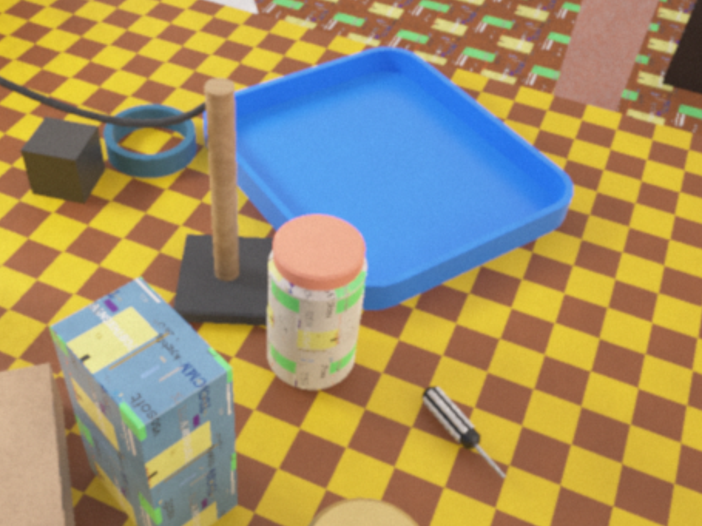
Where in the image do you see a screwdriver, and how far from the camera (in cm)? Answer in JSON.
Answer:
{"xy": [455, 421], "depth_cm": 62.3}

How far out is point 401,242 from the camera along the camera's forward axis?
0.773 meters

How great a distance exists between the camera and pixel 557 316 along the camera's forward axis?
2.389 feet

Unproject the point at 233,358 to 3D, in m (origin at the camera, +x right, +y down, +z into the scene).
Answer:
(-0.096, 0.079, 0.666)

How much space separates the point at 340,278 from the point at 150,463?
18.2 cm

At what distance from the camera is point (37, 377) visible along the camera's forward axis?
573 millimetres

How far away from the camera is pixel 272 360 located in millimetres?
646

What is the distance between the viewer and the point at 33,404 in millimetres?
557

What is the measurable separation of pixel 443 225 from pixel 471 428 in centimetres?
23.6

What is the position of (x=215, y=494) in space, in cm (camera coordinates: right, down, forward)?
(-9.1, 15.5, 53.9)

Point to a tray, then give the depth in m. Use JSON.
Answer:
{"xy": [395, 168], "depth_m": 0.848}

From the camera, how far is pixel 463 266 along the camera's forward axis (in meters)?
0.747

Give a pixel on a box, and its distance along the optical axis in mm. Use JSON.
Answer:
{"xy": [151, 412], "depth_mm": 434}

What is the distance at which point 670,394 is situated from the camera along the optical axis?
679 mm

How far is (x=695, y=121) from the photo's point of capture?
8.484 feet

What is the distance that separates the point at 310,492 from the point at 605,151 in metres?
0.519
